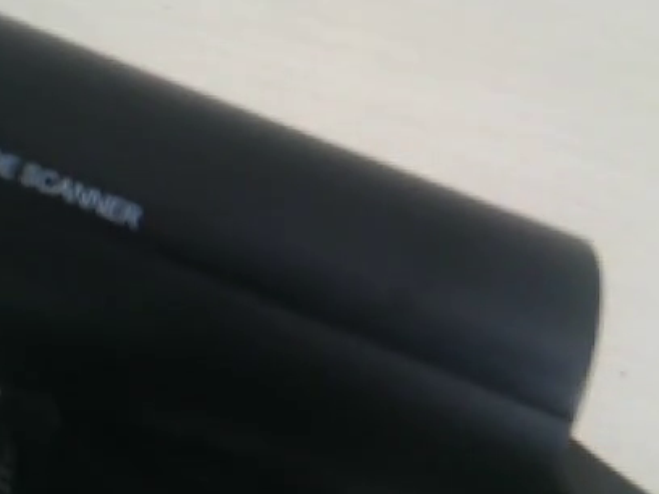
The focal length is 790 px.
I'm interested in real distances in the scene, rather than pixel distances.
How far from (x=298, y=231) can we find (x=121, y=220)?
0.02 m

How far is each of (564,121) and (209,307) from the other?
0.11 meters

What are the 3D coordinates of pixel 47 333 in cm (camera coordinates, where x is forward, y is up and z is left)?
(8.2, -0.9, 2.9)

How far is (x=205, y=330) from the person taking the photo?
0.266 ft

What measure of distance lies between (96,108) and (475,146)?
102 millimetres

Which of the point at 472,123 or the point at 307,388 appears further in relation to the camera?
the point at 472,123

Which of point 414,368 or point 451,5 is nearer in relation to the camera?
point 414,368

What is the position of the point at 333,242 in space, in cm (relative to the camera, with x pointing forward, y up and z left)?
(8.3, 0.0, 0.0)

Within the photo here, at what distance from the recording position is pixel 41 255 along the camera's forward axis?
3.11 inches

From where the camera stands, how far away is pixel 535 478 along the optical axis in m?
0.09

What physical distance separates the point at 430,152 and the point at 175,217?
9.7 centimetres

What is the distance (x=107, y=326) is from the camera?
8.1cm

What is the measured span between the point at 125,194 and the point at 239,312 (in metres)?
0.02

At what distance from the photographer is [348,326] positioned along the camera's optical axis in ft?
0.27

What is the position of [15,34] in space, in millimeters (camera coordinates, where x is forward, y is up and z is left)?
(87, 24, 36)

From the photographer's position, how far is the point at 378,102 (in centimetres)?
17.0

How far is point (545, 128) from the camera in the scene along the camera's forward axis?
171 mm

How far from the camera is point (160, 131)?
0.08 metres

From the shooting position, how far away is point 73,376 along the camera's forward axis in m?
0.09

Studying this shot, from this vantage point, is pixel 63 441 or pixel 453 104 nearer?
pixel 63 441
